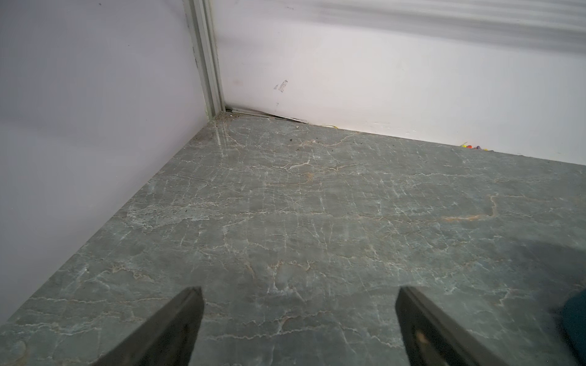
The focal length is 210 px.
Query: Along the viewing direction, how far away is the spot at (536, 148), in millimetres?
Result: Around 402 millimetres.
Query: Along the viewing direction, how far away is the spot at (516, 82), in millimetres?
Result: Around 351 millimetres.
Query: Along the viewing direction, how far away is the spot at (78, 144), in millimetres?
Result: Around 224 millimetres.
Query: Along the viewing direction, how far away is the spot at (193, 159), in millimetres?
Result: Around 331 millimetres.
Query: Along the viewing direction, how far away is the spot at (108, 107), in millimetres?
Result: Around 250 millimetres.
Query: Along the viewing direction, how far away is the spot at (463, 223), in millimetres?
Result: Around 267 millimetres.
